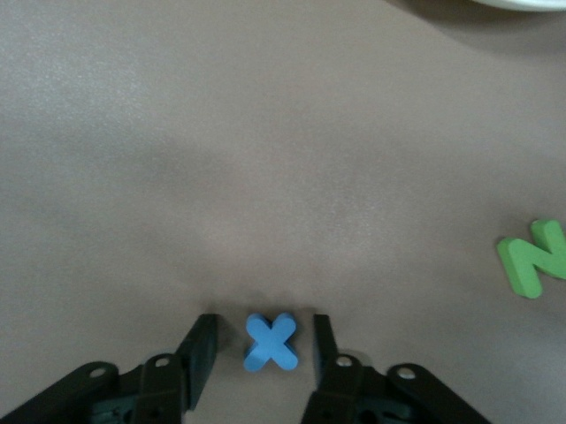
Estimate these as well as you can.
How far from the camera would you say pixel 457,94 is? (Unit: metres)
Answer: Maybe 0.160m.
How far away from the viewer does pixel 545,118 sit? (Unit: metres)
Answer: The camera is 0.166m from pixel 545,118.
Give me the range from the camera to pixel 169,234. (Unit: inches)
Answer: Pixel 169,234 sits about 5.9in away.
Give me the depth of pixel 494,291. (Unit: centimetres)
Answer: 16.8cm from the camera.
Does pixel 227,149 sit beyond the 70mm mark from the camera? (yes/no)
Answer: yes
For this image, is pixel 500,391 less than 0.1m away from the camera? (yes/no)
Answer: no
